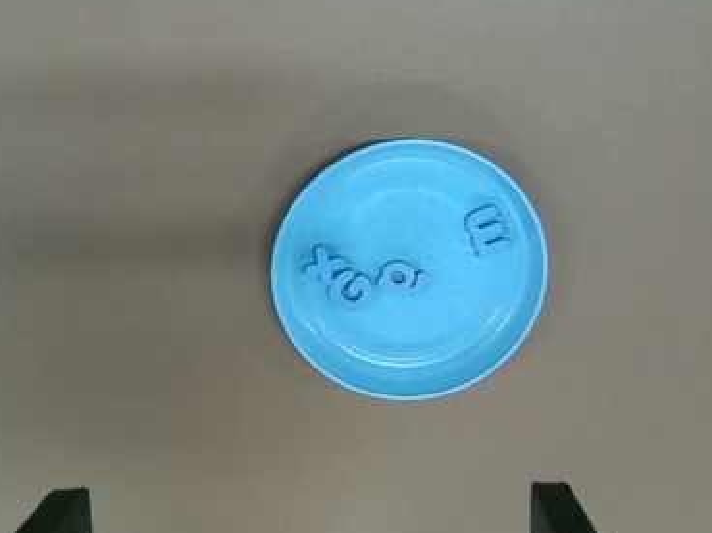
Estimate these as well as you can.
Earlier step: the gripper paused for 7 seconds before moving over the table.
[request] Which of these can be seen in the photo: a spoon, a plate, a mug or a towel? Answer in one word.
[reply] Plate
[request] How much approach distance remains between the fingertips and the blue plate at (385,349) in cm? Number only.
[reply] 39.3
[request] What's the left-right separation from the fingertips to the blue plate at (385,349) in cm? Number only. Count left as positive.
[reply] -3.4
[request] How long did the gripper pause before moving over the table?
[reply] The gripper paused for 7 seconds.
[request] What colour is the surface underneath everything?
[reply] The surface is a greyish beige.
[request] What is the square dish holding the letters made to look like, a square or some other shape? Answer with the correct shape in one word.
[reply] Round
